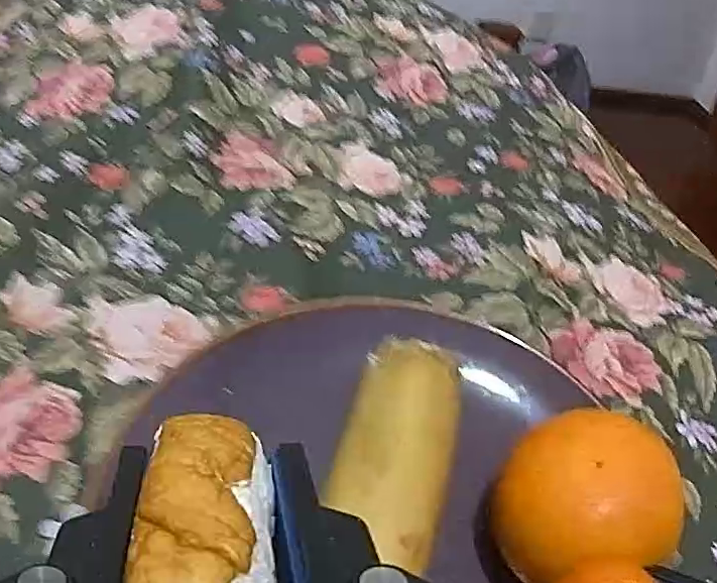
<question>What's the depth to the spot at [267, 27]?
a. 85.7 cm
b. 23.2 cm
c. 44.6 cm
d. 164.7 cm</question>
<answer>c</answer>
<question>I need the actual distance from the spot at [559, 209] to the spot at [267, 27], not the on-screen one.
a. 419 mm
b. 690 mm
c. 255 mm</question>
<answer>c</answer>
